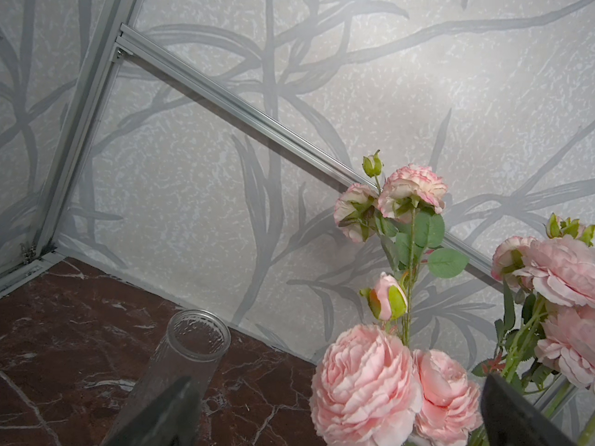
Prompt: To crop this photo so the frilly pink bloom seen at column 569, row 270 is cut out but the pink flower seen at column 366, row 400 stays in, which side should be trimmed: left or right?
Response: right

Prompt: If the photo is cropped starting at the lower edge, would the pink flower seen at column 366, row 400 be removed before the frilly pink bloom seen at column 569, row 270?
Response: yes

Prompt: Drawing a vertical divider line midway between the frilly pink bloom seen at column 569, row 270 and the pink flower seen at column 366, row 400, which side of it is the pink flower seen at column 366, row 400 on, left or right?
Response: left

Prompt: If a waterline drawn on the image rose steadily from its bottom edge, which of the frilly pink bloom seen at column 569, row 270 or the pink flower seen at column 366, row 400 would it reach first?
Response: the pink flower

